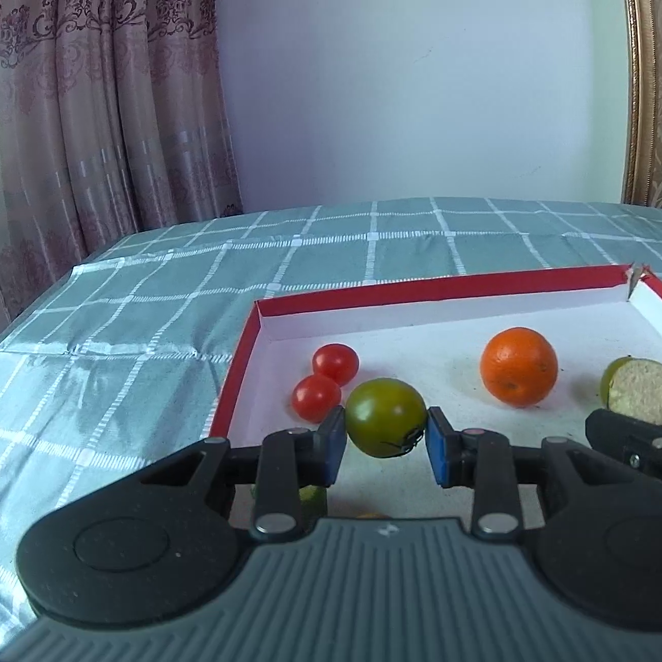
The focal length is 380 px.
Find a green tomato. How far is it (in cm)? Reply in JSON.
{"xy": [385, 425], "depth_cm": 13.6}
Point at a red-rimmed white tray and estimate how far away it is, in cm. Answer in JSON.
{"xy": [450, 285], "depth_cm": 27.0}
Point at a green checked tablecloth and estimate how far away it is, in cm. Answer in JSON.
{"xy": [143, 316], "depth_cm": 31.7}
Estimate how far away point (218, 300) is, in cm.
33.2
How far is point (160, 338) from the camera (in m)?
0.282
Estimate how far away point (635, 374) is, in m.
0.133
